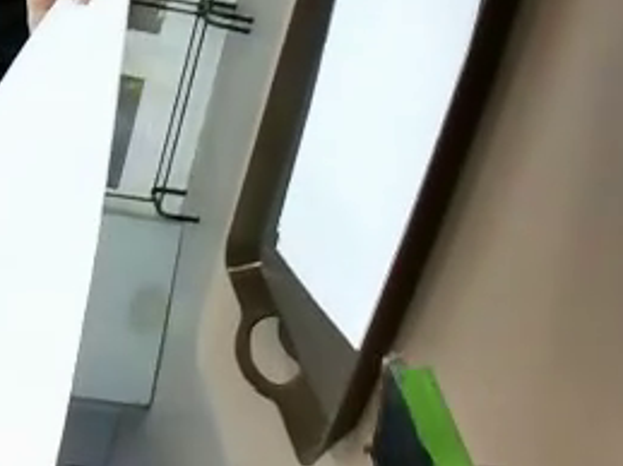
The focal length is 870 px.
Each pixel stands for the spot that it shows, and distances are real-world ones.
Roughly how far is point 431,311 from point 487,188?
80 millimetres

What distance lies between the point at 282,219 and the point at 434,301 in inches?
9.73

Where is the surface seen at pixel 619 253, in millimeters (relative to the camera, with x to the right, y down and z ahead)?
(132, 11, 356)

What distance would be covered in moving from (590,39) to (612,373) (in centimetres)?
15.0

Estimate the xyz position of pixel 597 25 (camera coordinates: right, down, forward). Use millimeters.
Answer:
(136, -92, 384)

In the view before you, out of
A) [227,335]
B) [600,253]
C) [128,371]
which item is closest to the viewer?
[600,253]

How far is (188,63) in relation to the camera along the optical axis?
4174 mm

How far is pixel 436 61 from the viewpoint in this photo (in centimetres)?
51.4

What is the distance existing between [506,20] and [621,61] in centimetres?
9.2

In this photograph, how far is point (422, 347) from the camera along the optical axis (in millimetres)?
497

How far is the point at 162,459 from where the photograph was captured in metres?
4.19

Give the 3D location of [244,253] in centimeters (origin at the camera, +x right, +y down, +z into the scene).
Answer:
(-5.8, 1.8, 75.2)

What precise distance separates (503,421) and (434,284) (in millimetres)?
105

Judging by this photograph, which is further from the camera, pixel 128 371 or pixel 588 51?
pixel 128 371

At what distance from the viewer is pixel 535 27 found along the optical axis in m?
0.43

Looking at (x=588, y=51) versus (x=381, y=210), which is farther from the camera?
(x=381, y=210)

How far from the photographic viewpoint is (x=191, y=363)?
3968 mm

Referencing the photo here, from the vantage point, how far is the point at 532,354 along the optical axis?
0.40 metres

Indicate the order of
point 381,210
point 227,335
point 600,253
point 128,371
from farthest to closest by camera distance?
point 128,371 → point 227,335 → point 381,210 → point 600,253

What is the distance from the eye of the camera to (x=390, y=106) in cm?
56.1

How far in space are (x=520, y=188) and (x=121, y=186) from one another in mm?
4127

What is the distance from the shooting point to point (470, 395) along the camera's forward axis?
1.462ft
